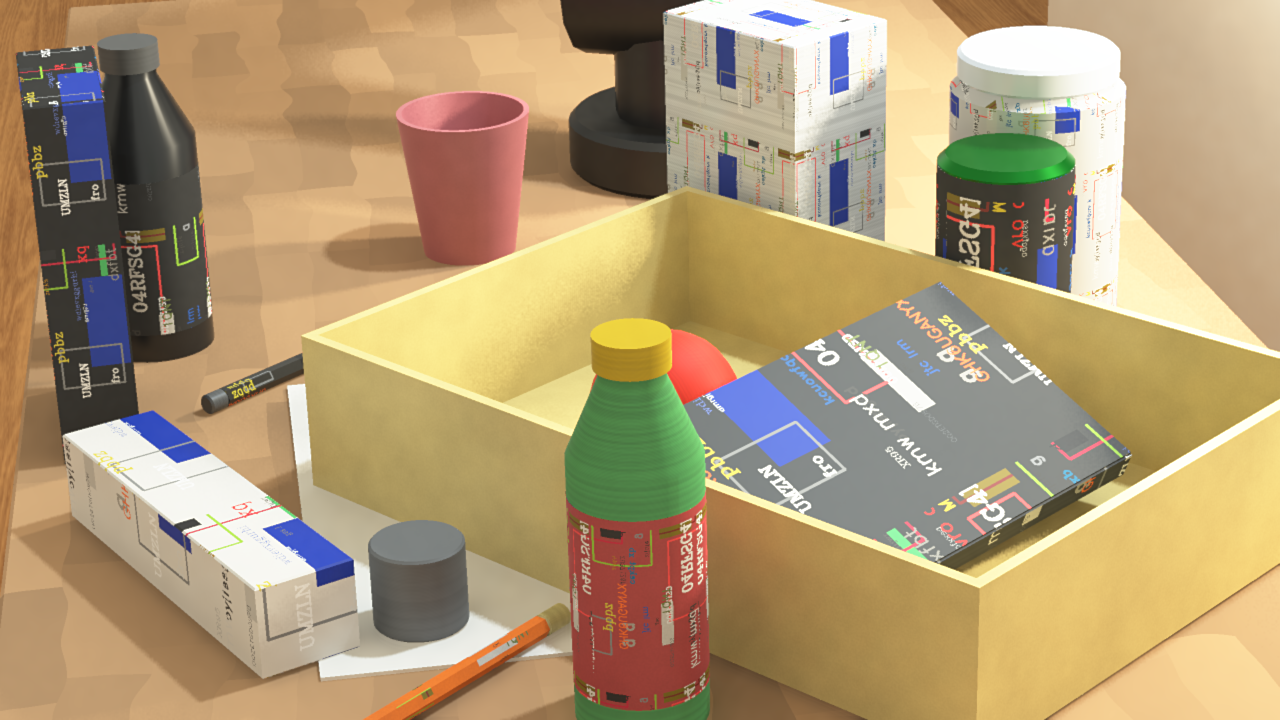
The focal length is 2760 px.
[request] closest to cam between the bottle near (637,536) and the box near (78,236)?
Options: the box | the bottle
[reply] the bottle
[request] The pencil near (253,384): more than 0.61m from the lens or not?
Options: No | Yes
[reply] Yes
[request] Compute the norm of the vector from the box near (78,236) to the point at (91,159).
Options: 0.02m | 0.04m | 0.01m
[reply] 0.04m
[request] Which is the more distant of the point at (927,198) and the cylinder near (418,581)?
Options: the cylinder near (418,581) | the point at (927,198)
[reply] the point at (927,198)
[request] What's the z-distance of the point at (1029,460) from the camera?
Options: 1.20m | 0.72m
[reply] 1.20m
